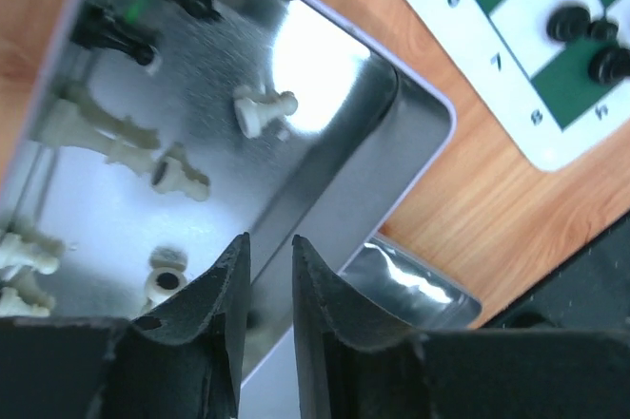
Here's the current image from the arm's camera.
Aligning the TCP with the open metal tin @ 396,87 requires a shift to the right.
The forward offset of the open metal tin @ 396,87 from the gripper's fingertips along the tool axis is 6.5cm.
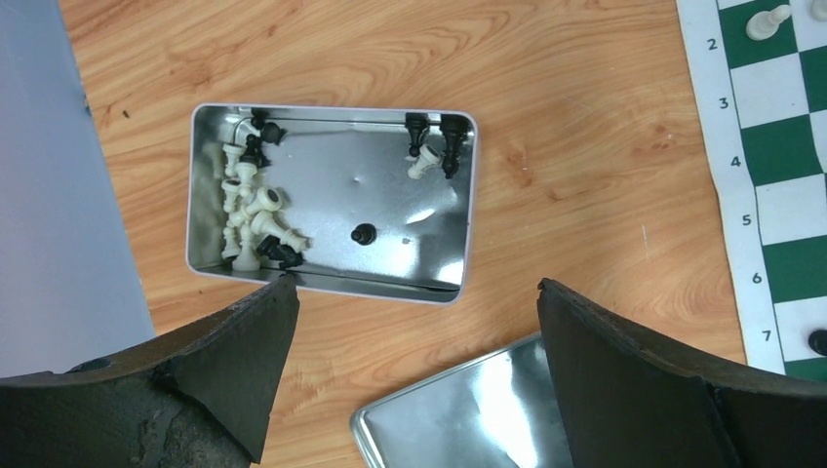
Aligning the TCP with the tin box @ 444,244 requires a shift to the right.
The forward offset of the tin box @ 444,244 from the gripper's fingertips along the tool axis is 10.5cm.
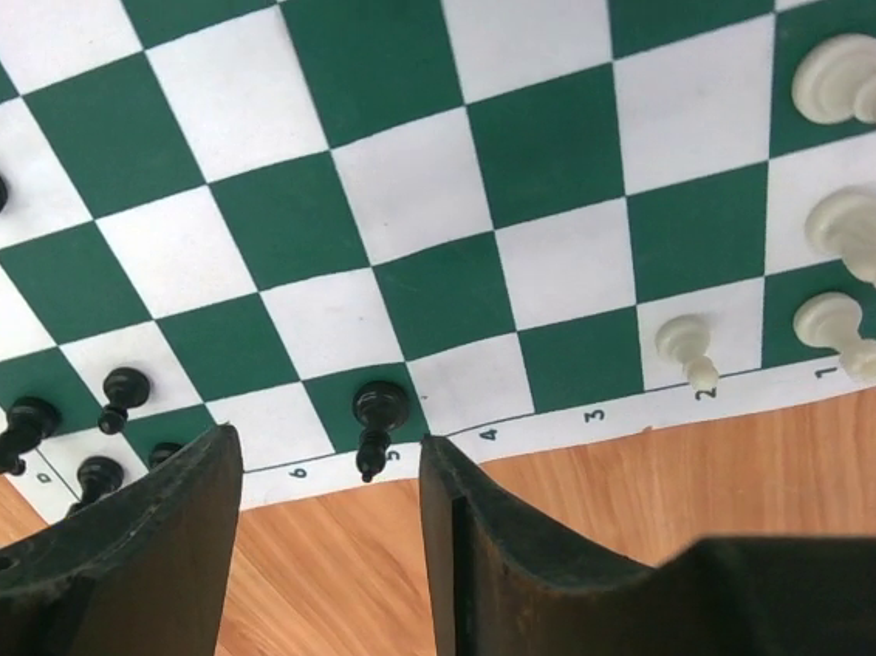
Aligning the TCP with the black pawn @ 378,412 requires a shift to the right.
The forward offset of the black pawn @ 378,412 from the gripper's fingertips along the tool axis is 4.9cm.
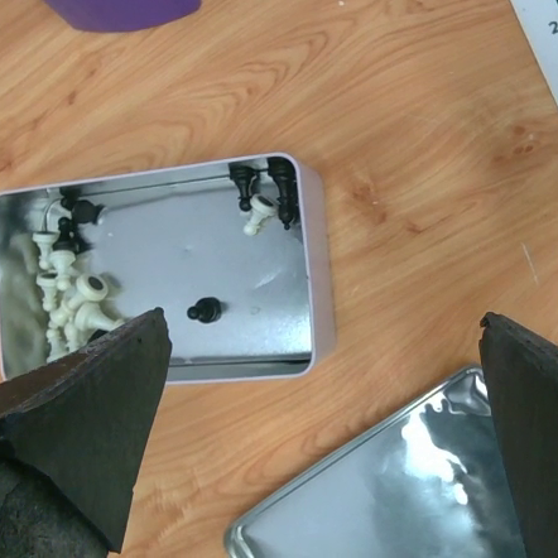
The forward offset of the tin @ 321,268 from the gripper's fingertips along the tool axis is 10.3cm.
